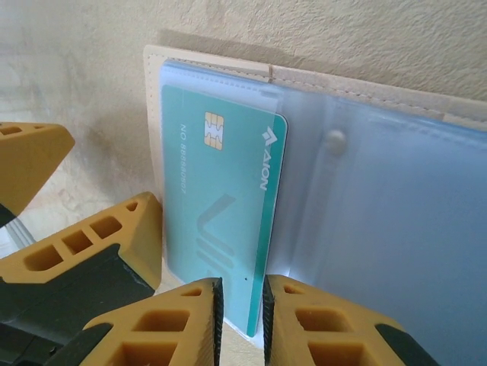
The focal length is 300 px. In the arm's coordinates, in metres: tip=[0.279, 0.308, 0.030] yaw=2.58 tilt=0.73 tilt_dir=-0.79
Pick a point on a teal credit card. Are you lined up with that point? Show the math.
Teal credit card: at (224, 146)
Going straight down, the gripper lands at: (269, 270)
Offset right in the image ≈ -0.018 m
Offset up in the image ≈ 0.041 m
Image right, in the arm's axes = (cos(yaw), sin(yaw)) = (cos(2.58), sin(2.58)) = (-0.846, 0.533)
Image up, in the arm's axes = (-sin(yaw), cos(yaw)) = (-0.533, -0.846)
Move = offset right × image right + offset up × image up = -0.018 × (-0.846, 0.533) + 0.041 × (-0.533, -0.846) = (-0.007, -0.044) m
Target = tip + move = (0.279, 0.308) + (-0.007, -0.044) = (0.272, 0.264) m
Distance to move = √((-0.007)² + (-0.044)²) = 0.045 m
Lined up (within 0.02 m)? 0.045 ≥ 0.02, so no
